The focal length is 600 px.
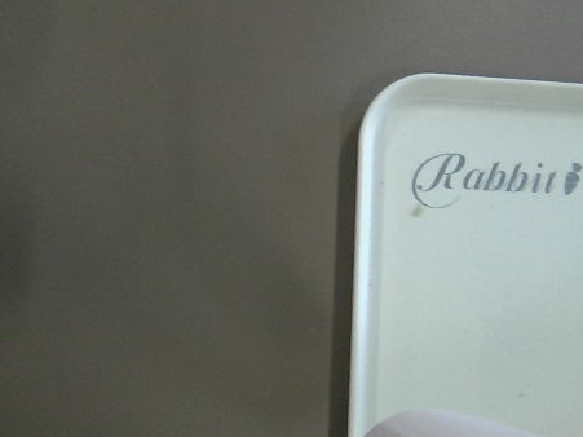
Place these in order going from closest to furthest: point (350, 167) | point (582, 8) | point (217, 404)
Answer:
point (217, 404) → point (350, 167) → point (582, 8)

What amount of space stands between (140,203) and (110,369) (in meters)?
0.07

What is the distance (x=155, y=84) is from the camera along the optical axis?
28.6 centimetres

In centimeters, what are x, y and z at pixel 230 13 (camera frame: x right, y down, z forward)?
(-2.9, -9.9, 29.4)

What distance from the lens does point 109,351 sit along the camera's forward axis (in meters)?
0.27

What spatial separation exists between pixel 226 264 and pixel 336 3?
0.14m

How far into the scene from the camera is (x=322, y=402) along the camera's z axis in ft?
0.90

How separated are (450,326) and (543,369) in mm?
51

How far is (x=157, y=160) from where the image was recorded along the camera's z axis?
0.28m

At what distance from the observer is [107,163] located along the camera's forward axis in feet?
0.92

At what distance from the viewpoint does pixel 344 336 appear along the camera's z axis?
27.9 cm

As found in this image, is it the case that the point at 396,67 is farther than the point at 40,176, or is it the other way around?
the point at 396,67

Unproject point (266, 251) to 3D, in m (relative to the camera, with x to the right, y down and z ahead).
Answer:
(-0.011, 0.015, 0.281)

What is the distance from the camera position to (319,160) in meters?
0.29

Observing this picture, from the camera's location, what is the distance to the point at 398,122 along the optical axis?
29.4 cm

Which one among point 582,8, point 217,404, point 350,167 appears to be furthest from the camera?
point 582,8

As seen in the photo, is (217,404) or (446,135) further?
(446,135)

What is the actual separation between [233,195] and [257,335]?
66mm

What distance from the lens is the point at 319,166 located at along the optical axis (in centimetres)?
28.9

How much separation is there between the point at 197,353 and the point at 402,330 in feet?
0.32

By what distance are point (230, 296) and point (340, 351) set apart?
0.06 meters

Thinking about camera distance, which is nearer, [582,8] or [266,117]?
[266,117]

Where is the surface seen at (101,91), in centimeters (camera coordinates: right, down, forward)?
(-8.8, -5.9, 28.3)
